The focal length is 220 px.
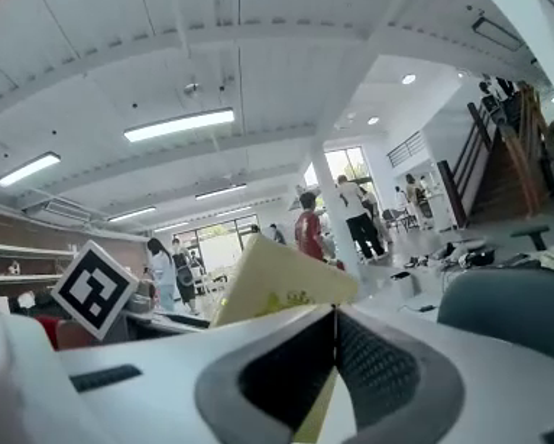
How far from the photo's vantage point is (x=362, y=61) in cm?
184.6

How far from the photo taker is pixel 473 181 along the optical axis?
282.1cm

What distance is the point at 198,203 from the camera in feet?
15.86

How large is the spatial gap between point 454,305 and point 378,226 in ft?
10.42

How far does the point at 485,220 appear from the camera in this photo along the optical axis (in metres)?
2.36

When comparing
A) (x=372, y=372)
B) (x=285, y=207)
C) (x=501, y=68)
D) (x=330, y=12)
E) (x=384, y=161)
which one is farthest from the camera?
(x=285, y=207)

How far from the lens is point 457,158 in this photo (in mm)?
2938

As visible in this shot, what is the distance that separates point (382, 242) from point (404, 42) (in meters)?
2.92

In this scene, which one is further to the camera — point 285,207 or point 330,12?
point 285,207

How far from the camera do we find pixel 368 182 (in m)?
4.08

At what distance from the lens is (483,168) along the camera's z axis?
2.76m

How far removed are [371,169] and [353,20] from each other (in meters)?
2.95

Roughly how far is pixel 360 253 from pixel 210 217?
3211 mm

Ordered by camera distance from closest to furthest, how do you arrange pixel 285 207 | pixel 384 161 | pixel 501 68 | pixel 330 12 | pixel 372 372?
pixel 372 372
pixel 330 12
pixel 501 68
pixel 384 161
pixel 285 207

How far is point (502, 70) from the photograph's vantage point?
1793 millimetres

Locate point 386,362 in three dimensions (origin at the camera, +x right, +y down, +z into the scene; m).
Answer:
(0.036, 0.052, 0.066)

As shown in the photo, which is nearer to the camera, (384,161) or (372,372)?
(372,372)

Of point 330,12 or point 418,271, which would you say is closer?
point 330,12

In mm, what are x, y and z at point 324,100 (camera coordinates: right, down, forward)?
(625, -1758, 2828)

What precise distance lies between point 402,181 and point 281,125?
265.5cm

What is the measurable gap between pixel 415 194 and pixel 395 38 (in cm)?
283.5

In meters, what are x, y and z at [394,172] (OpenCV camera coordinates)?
(2.395, -1.009, 4.004)

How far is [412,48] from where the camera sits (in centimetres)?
163.5
